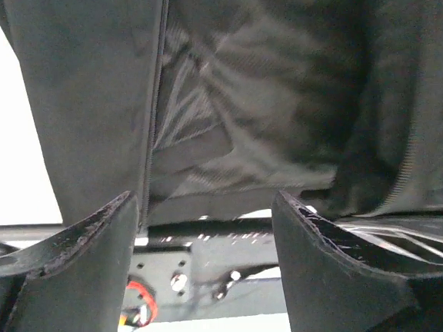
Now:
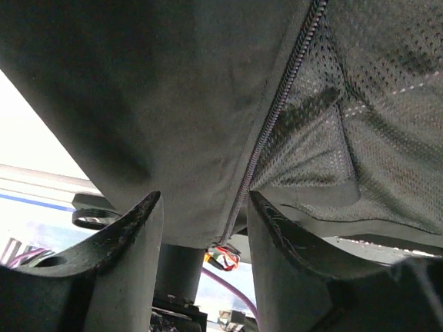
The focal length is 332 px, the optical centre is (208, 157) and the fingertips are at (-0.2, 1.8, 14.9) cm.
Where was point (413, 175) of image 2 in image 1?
[255, 118]
